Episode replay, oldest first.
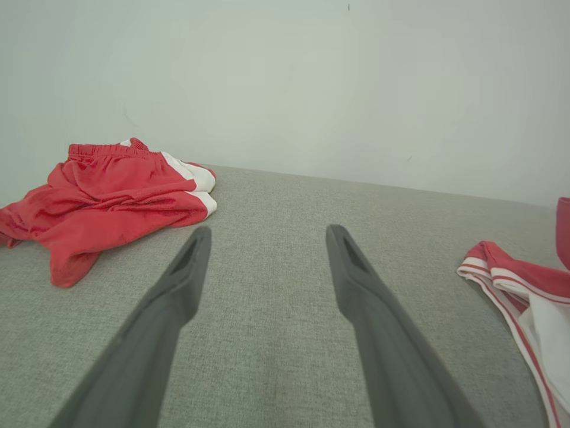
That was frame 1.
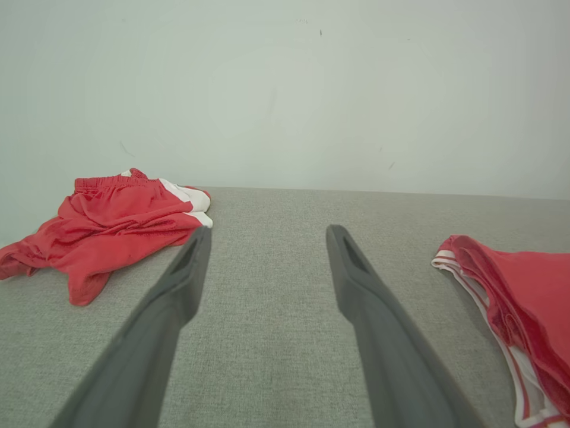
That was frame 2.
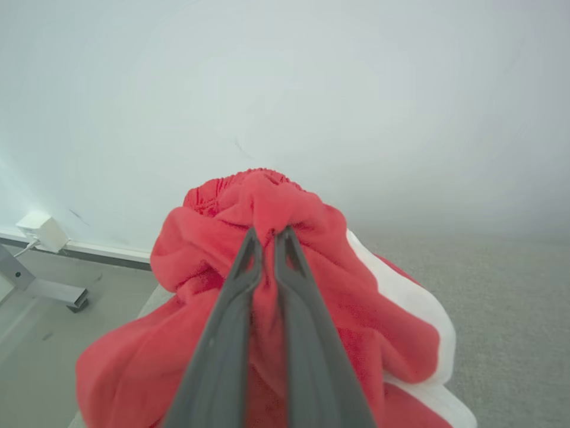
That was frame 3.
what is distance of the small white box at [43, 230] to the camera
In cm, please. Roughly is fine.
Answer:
67 centimeters
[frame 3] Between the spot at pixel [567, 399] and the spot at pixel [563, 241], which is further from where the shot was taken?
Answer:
The spot at pixel [563, 241]
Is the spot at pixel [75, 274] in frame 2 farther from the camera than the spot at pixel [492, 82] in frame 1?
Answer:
No
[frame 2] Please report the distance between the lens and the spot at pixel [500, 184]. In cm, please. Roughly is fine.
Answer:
67 centimeters
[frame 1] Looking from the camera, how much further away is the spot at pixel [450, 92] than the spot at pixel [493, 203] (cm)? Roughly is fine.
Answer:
10 centimeters
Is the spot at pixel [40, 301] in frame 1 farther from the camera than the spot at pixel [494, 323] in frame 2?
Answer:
No
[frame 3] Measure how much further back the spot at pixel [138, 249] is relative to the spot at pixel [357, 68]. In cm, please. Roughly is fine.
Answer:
32 centimeters
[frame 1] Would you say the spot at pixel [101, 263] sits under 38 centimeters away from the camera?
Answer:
Yes
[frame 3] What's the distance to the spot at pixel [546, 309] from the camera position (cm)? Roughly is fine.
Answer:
21 centimeters
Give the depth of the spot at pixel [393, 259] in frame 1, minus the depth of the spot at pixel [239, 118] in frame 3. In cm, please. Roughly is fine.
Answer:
-12 centimeters
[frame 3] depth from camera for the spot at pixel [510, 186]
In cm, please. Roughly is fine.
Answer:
37 centimeters
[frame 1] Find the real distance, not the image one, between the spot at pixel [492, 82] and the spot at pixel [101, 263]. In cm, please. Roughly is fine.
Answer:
68 centimeters
